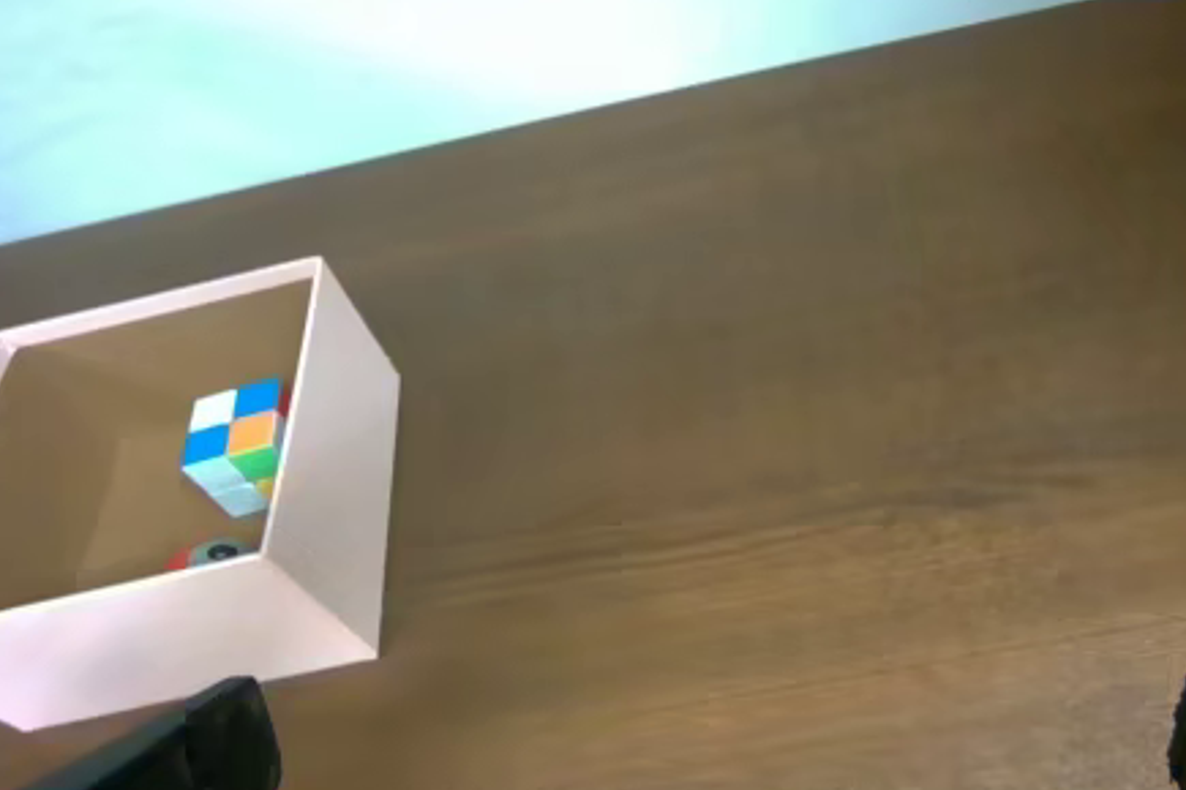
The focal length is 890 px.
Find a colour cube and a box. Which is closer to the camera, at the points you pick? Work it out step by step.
Colour cube: pixel (233, 423), depth: about 47.3 cm
Box: pixel (28, 614), depth: about 35.7 cm
Comparison: 35.7 < 47.3
Closer to the camera: box
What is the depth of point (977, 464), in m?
0.444
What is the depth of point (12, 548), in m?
0.452
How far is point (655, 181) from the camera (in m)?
0.635
